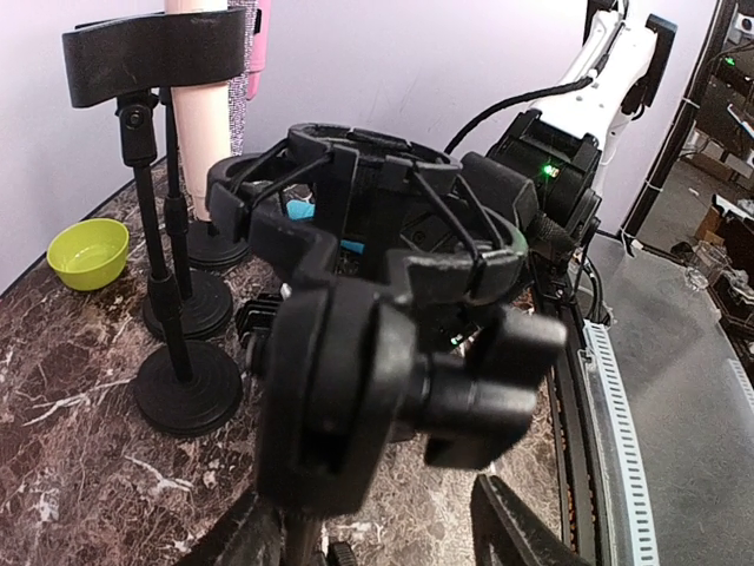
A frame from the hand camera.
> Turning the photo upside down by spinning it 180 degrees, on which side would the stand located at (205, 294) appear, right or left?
Right.
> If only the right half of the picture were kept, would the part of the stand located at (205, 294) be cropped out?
Yes.
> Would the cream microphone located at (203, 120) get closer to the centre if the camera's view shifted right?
No.
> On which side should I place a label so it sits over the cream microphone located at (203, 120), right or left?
Left.
